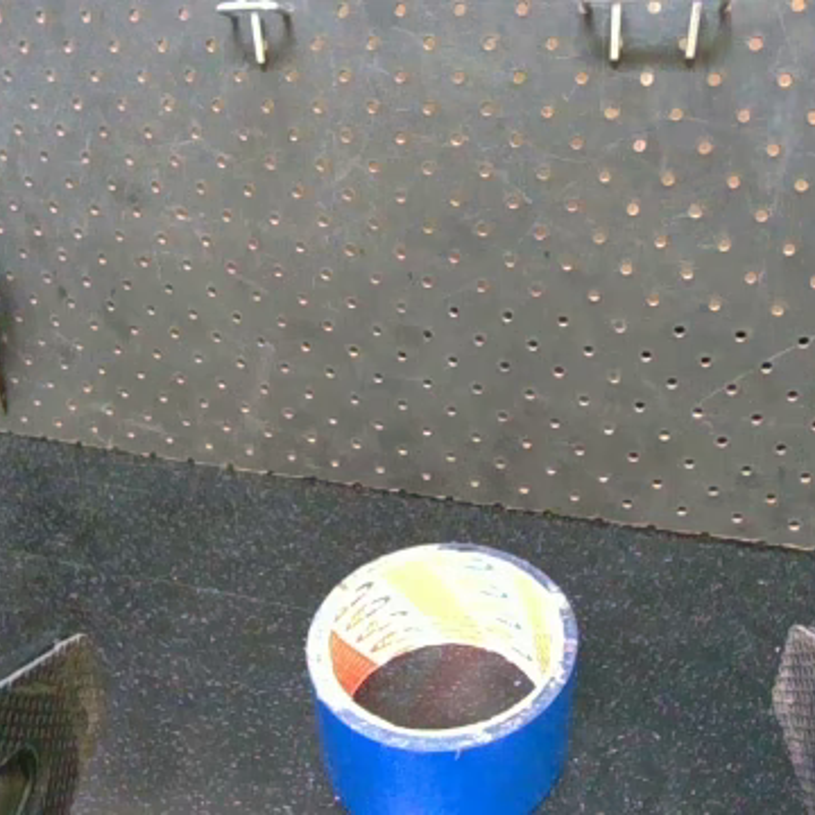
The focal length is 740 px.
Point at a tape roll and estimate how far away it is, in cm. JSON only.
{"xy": [444, 598], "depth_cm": 28.8}
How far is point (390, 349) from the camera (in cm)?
36.8
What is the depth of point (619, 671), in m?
0.295
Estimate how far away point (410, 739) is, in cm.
20.9
